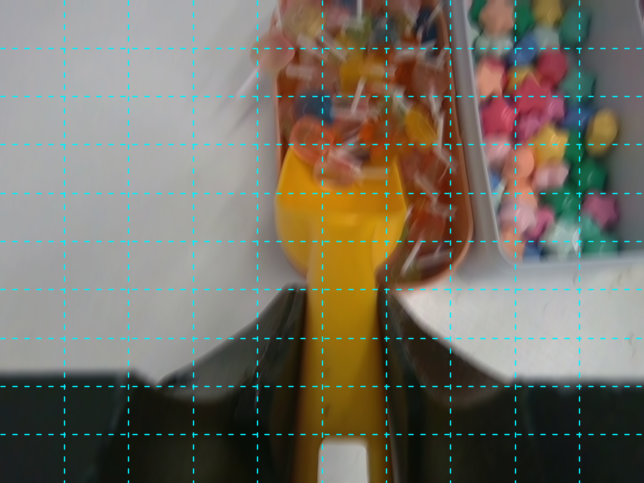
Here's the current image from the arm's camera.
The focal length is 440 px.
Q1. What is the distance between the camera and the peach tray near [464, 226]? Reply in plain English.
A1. The peach tray near [464, 226] sits about 226 millimetres away.

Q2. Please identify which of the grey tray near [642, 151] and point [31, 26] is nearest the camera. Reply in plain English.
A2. The grey tray near [642, 151] is closer to the camera.

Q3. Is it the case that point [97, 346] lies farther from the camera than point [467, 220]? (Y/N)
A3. Y

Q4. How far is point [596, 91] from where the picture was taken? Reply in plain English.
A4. 268 millimetres.

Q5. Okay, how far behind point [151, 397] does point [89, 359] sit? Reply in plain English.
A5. Something like 218 millimetres.

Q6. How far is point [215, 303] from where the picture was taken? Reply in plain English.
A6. The camera is 262 millimetres from point [215, 303].

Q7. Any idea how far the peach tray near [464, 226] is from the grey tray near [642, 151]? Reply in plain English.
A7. Close to 112 millimetres.

